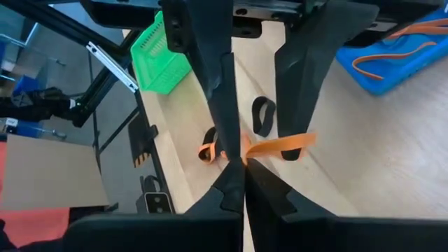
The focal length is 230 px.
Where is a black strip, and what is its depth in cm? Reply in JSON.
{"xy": [262, 128], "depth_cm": 29.8}
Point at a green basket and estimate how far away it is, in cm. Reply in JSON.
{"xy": [151, 59], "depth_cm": 52.3}
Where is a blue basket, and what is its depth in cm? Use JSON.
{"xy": [395, 69], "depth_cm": 23.5}
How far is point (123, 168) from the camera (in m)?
2.056
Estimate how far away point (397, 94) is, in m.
0.230
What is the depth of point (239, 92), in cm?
35.8
